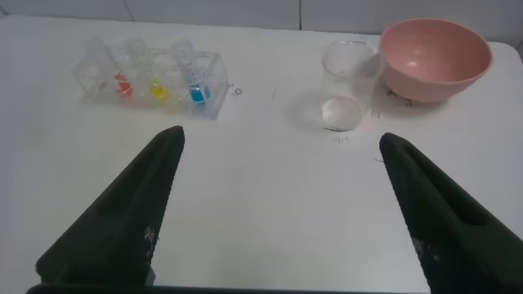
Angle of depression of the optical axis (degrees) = 56
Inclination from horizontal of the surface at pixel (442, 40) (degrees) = 66
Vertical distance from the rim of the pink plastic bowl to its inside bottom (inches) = 2.5
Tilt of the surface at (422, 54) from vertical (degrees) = 45
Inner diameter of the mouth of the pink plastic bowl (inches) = 5.6
